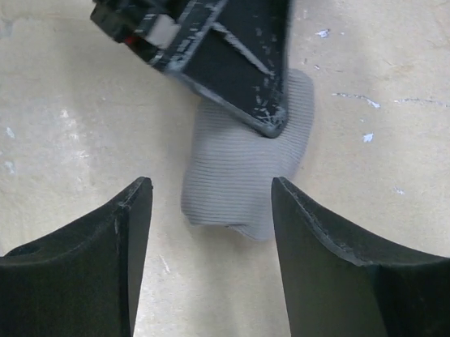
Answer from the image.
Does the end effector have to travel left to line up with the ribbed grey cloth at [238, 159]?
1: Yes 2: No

2

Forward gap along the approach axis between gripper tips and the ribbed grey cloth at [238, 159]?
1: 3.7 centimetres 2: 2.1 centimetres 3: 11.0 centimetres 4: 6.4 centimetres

2

